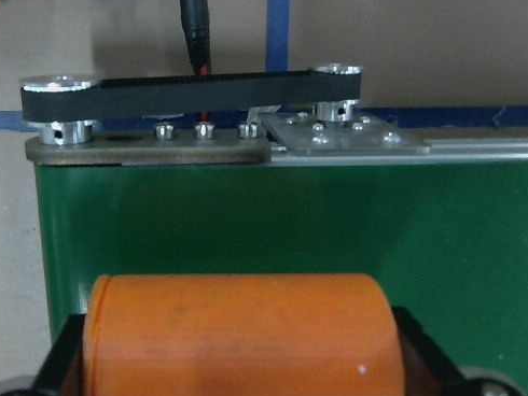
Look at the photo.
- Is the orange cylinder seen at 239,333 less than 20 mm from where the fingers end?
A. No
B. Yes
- A. No
